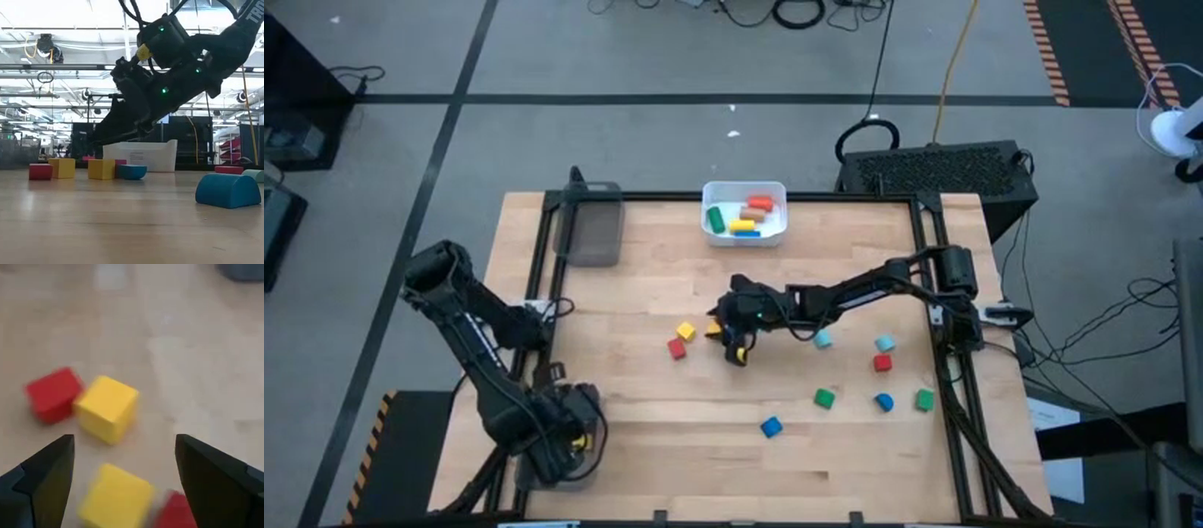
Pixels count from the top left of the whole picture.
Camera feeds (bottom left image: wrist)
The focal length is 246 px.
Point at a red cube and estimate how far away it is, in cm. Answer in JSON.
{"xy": [53, 393], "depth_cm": 17.2}
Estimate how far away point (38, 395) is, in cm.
17.2
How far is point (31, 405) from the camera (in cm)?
19.3
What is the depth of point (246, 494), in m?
0.060
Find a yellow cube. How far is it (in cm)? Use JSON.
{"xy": [106, 408], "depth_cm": 15.3}
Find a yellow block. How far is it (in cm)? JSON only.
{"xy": [115, 501], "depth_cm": 11.9}
